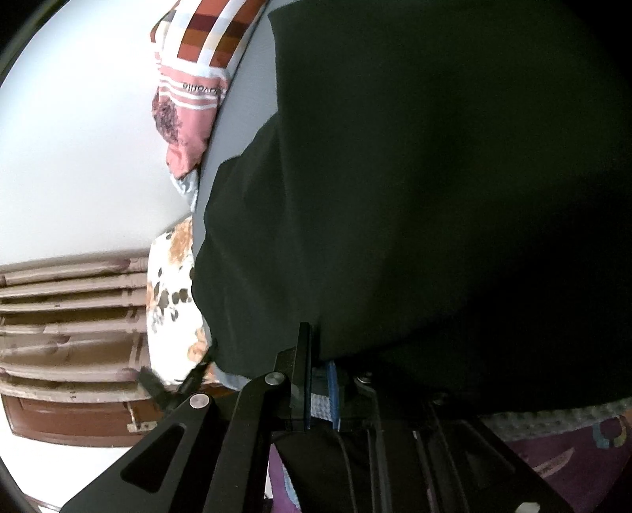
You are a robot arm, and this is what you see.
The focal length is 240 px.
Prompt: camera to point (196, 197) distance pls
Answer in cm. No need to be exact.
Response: 63 cm

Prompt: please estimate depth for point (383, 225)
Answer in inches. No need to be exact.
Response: 4 in

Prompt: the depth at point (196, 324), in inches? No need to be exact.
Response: 27 in

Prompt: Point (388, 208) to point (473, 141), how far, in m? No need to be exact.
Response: 0.04 m

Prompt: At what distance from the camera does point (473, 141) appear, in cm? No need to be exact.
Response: 6 cm

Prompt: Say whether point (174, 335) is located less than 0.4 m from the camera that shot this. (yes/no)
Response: no

